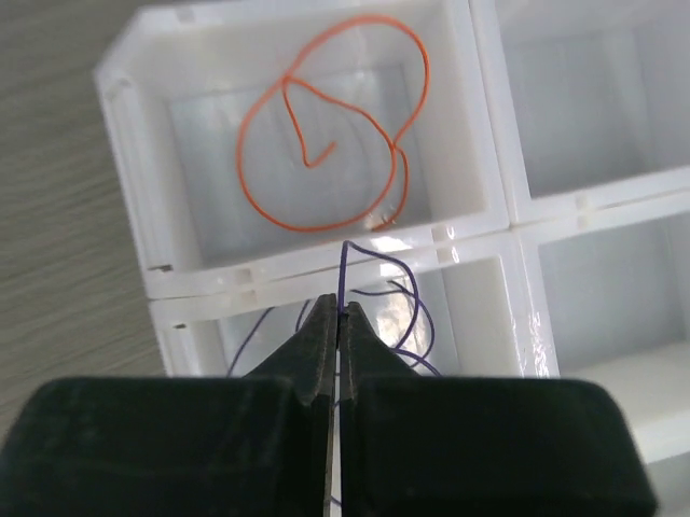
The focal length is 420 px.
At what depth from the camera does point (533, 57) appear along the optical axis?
0.891 feet

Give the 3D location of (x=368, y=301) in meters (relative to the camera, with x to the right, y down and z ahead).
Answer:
(0.013, 0.027, 0.263)

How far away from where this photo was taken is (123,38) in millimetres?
183

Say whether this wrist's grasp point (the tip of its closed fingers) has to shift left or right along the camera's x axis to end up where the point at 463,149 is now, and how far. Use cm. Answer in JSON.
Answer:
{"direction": "right", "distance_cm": 5.8}

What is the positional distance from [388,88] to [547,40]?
0.111 m

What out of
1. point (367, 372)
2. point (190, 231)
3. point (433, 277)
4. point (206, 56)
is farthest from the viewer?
point (433, 277)

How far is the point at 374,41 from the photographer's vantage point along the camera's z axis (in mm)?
218

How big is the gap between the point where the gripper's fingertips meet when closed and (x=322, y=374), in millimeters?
67

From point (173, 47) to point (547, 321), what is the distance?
21.1 cm

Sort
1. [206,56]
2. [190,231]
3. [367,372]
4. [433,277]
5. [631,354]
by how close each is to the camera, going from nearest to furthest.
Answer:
[367,372]
[206,56]
[190,231]
[433,277]
[631,354]

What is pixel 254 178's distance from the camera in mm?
252

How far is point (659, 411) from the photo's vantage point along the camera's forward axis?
0.705 feet

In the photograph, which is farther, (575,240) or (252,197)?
(575,240)

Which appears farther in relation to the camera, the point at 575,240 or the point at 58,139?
the point at 575,240

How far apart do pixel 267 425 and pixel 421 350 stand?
244mm

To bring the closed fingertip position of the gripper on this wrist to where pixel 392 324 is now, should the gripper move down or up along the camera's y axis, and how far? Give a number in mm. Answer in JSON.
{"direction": "down", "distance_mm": 24}

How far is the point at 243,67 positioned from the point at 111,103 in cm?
6.8

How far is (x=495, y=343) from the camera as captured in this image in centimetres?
21.2

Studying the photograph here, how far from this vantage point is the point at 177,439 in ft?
0.104

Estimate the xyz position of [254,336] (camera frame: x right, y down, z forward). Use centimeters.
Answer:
(-5.5, 4.8, 25.5)

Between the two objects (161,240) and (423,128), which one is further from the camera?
(423,128)

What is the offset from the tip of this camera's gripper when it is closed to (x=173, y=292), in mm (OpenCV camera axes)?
(-80, -2, 50)

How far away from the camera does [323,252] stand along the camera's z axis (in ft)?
0.600

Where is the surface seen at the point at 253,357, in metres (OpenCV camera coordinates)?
(-0.056, 0.060, 0.256)

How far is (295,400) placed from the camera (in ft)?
0.137

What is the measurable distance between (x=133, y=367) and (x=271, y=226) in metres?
0.118

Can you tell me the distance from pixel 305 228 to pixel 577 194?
146 mm
